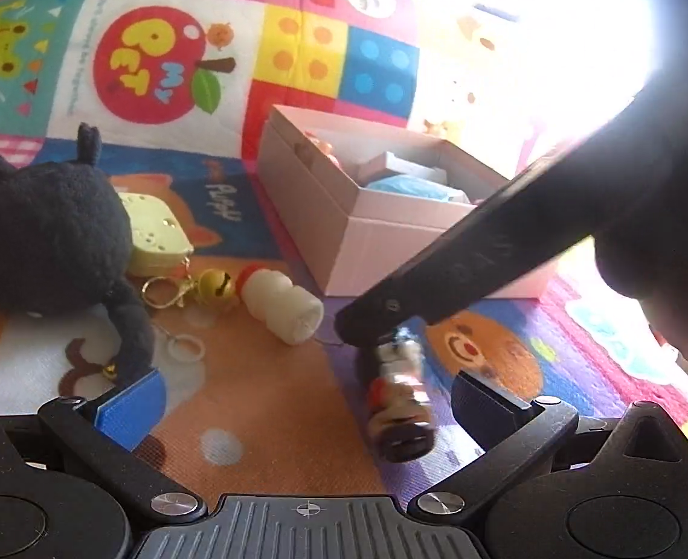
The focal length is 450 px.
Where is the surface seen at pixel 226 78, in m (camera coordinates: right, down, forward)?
(-0.117, -0.205, 0.417)

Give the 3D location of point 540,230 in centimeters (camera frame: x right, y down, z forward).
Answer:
(4.9, -1.2, 10.5)

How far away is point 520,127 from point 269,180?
419 millimetres

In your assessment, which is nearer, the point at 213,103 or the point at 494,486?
the point at 494,486

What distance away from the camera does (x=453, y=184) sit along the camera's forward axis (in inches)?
17.45

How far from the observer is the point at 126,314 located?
7.12 inches

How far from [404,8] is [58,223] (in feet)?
1.70

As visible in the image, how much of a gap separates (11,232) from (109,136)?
27.4 centimetres

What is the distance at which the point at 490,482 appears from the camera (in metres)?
0.07

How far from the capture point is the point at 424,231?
0.851 ft

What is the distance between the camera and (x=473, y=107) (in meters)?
0.55

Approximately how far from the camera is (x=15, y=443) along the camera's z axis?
7.2cm

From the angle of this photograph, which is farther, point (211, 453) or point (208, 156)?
point (208, 156)

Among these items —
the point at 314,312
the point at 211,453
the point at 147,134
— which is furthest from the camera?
the point at 147,134

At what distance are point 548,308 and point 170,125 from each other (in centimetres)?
38.4

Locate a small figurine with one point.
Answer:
(396, 396)

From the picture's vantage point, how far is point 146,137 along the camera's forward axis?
39.3 cm

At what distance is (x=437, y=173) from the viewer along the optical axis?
42.8cm
